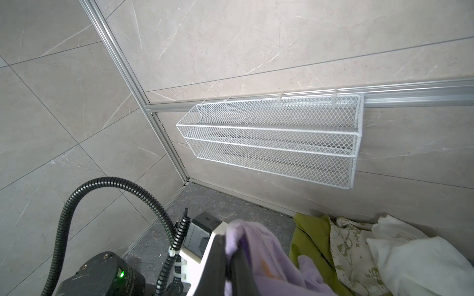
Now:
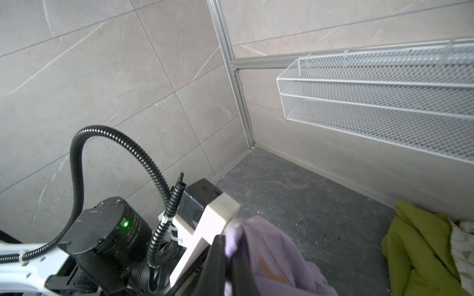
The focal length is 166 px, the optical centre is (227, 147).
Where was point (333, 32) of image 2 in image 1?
[216, 84]
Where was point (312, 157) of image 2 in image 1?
[236, 184]
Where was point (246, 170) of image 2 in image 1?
[179, 210]
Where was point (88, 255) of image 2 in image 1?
moved
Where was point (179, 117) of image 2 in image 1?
[89, 170]
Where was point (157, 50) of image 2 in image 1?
[48, 105]
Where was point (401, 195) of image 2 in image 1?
[300, 206]
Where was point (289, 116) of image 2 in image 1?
[199, 155]
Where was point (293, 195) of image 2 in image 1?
hidden
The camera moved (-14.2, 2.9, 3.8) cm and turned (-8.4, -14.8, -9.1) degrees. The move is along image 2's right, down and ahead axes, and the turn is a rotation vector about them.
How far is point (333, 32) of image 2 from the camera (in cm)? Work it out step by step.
Same point in image 1: (216, 84)
Lens distortion: small, but non-square pixels can throw off triangulation
Estimated depth ≈ 41.2 cm
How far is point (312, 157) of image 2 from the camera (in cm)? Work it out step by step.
Same point in image 1: (236, 184)
Lens distortion: small
Corrected for the turn = (236, 184) rotated by (8.4, 14.8, 9.1) degrees = (275, 165)
Parallax in x = 275 - 312 = -37 px
Pixels from centre = 275 - 227 = 48 px
Depth = (focal length * move right - pixels from centre * move ahead) / parallax = (166 * (-14.2) - 48 * 3.8) / (-37) = (-2357.2 - 182.4) / (-37) = -2539.6 / (-37) = 68.6 cm
